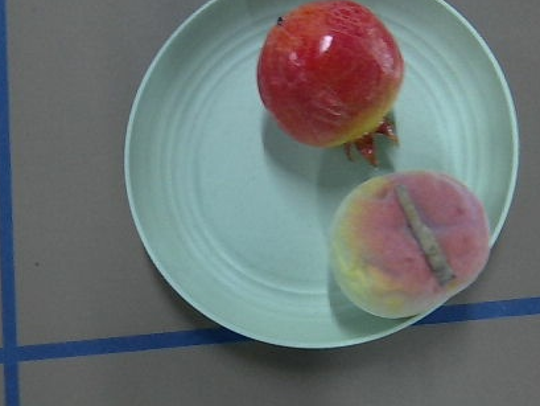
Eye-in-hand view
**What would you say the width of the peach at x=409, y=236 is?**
8.1 cm

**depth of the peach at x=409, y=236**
30.4 cm

